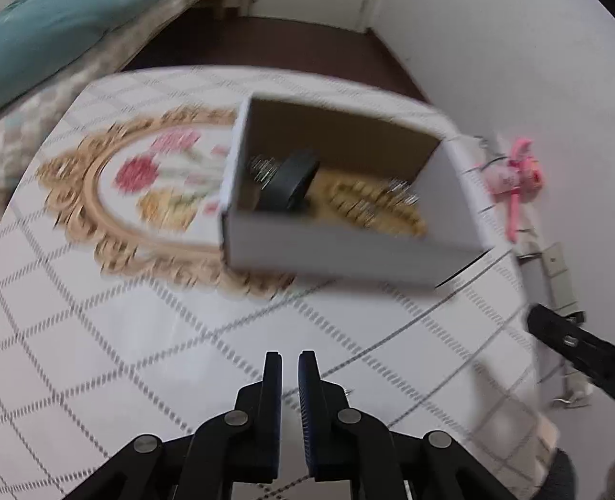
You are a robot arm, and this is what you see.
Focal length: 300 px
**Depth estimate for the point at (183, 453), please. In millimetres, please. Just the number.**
57

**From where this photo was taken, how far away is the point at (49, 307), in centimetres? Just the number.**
15.6

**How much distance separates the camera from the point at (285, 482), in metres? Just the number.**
0.143

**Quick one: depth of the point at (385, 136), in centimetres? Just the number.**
24.1

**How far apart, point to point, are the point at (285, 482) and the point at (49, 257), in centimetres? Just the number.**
25.2

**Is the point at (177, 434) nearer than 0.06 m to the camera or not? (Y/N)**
N

